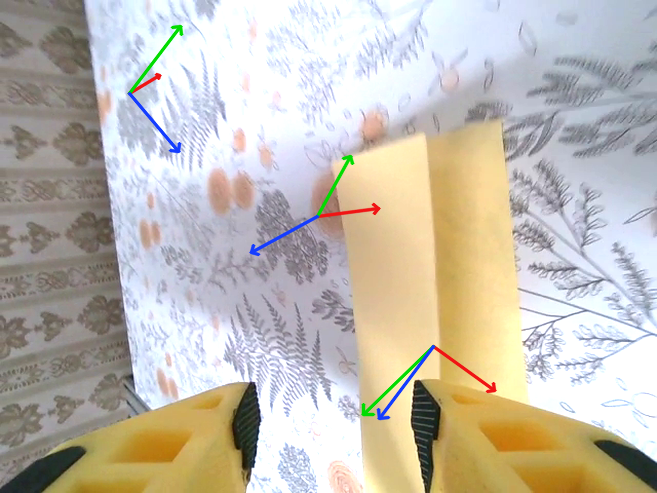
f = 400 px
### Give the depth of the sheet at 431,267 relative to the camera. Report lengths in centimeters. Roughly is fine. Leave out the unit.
18

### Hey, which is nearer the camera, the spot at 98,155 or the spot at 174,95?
spot at 174,95

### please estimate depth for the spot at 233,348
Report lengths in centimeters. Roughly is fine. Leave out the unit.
37

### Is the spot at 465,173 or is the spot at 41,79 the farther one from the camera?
spot at 41,79

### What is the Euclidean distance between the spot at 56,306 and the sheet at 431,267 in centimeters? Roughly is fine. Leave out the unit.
66

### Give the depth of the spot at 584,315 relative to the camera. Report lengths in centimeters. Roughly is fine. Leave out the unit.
15

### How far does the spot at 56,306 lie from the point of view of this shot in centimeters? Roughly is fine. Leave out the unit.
63

